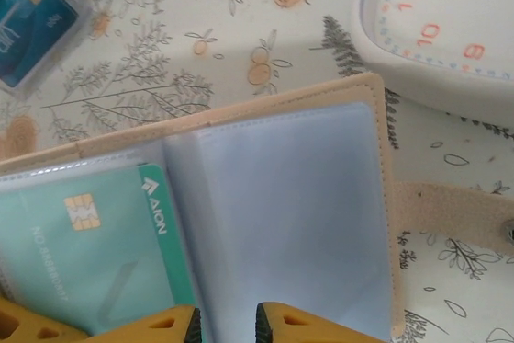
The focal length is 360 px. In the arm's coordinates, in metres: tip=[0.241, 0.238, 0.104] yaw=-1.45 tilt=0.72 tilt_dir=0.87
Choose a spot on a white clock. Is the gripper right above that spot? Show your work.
White clock: pixel (447, 34)
Going straight down, the gripper lands at: (268, 300)
Offset right in the image ≈ 0.051 m
Offset up in the image ≈ 0.087 m
Image right, in the arm's axes = (cos(yaw), sin(yaw)) = (cos(-1.45), sin(-1.45)) = (0.121, -0.993)
Image up, in the arm's axes = (-sin(yaw), cos(yaw)) = (0.993, 0.121)
Move = offset right · image right + offset up · image up = 0.051 · (0.121, -0.993) + 0.087 · (0.993, 0.121) = (0.093, -0.040) m
New position = tip + move = (0.241, 0.238) + (0.093, -0.040) = (0.334, 0.198) m
Length of the move = √(0.093² + (-0.040)²) = 0.101 m
Lined up (within 0.02 m)? 0.101 ≥ 0.02, so no
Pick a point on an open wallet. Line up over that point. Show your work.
Open wallet: pixel (281, 200)
Going straight down, the gripper lands at: (268, 300)
Offset right in the image ≈ 0.008 m
Offset up in the image ≈ 0.031 m
Image right, in the arm's axes = (cos(yaw), sin(yaw)) = (cos(-1.45), sin(-1.45)) = (0.121, -0.993)
Image up, in the arm's axes = (-sin(yaw), cos(yaw)) = (0.993, 0.121)
Move = offset right · image right + offset up · image up = 0.008 · (0.121, -0.993) + 0.031 · (0.993, 0.121) = (0.032, -0.004) m
New position = tip + move = (0.241, 0.238) + (0.032, -0.004) = (0.273, 0.234) m
Length of the move = √(0.032² + (-0.004)²) = 0.032 m
Lined up before moving (within 0.02 m)? 0.032 ≥ 0.02, so no
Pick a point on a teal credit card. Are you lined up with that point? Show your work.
Teal credit card: pixel (70, 245)
Going straight down, the gripper lands at: (268, 300)
Offset right in the image ≈ -0.048 m
Offset up in the image ≈ 0.019 m
Image right, in the arm's axes = (cos(yaw), sin(yaw)) = (cos(-1.45), sin(-1.45)) = (0.121, -0.993)
Image up, in the arm's axes = (-sin(yaw), cos(yaw)) = (0.993, 0.121)
Move = offset right · image right + offset up · image up = -0.048 · (0.121, -0.993) + 0.019 · (0.993, 0.121) = (0.013, 0.050) m
New position = tip + move = (0.241, 0.238) + (0.013, 0.050) = (0.254, 0.288) m
Length of the move = √(0.013² + 0.050²) = 0.052 m
Lined up (within 0.02 m)? 0.052 ≥ 0.02, so no
